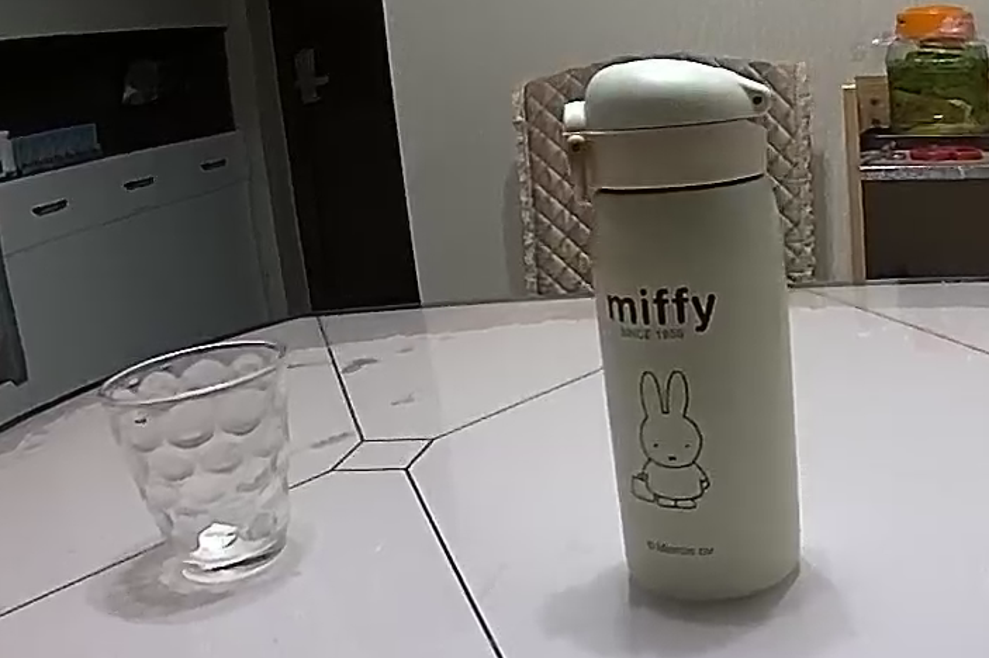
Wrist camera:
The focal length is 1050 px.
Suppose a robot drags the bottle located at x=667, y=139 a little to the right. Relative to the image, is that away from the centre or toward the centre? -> away from the centre
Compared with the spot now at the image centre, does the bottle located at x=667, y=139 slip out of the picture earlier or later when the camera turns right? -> later
